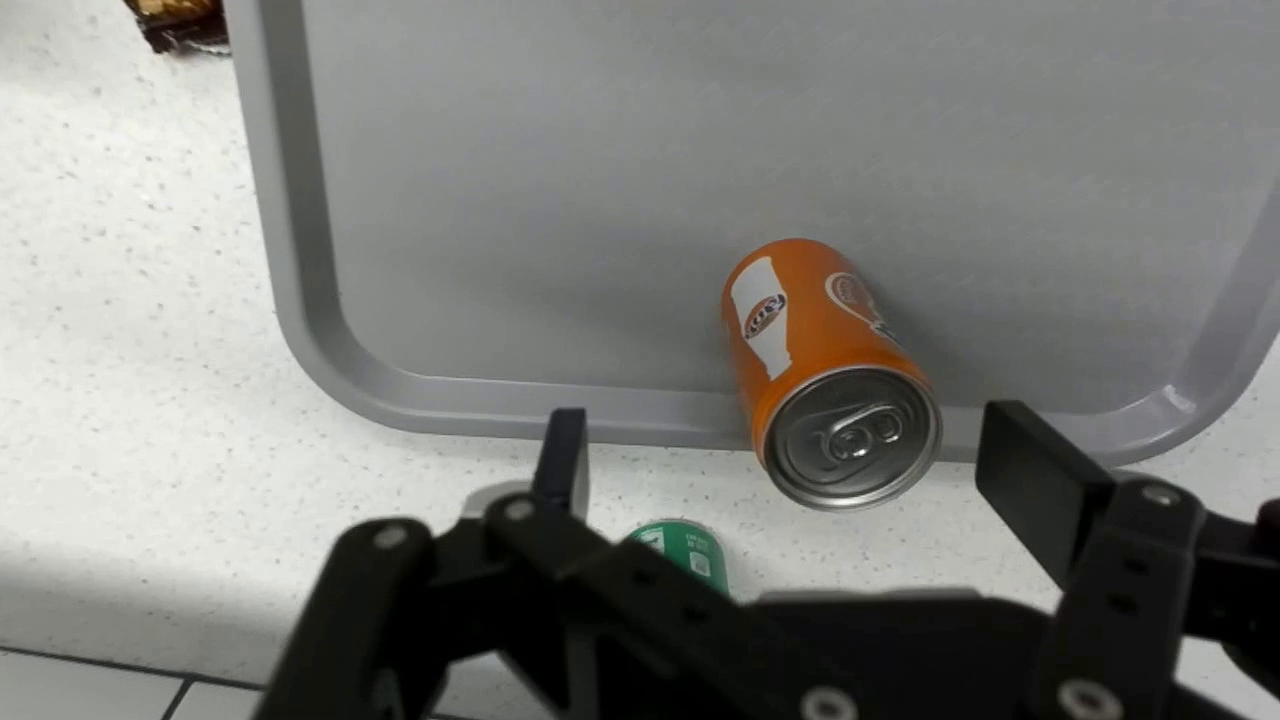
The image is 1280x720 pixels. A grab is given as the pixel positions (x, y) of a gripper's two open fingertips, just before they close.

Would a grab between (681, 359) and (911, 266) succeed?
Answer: No

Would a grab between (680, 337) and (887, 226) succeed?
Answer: No

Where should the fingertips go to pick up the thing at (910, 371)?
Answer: [[722, 435], [940, 343]]

